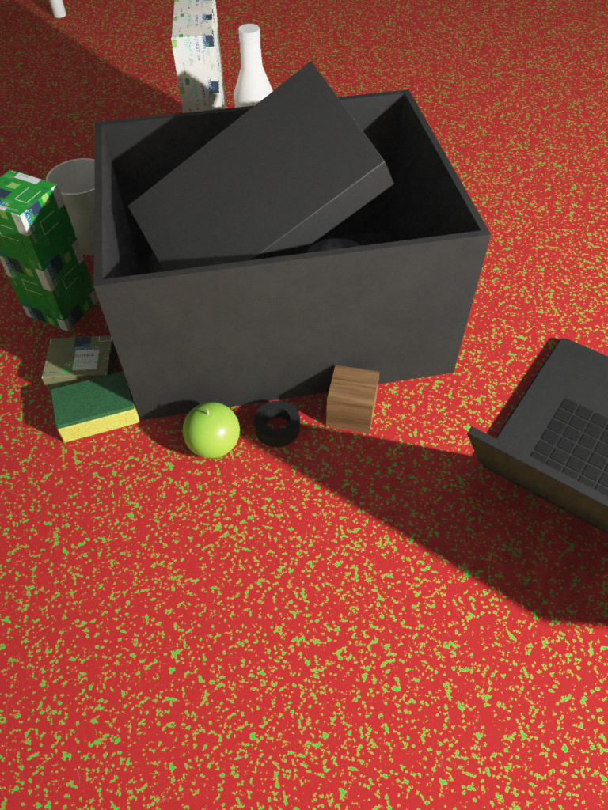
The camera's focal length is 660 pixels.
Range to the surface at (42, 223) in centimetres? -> 78.0 centimeters
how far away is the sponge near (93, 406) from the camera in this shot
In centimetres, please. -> 77.4 centimeters
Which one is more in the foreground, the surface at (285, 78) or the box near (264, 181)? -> the box near (264, 181)
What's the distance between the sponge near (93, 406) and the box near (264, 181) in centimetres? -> 32.6 centimeters
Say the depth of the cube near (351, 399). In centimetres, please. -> 75.4 centimeters
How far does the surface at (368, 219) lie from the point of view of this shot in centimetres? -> 99.3 centimeters
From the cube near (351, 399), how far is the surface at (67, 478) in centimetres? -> 33.9 centimeters
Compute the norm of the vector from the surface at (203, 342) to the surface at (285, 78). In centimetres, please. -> 84.0 centimeters
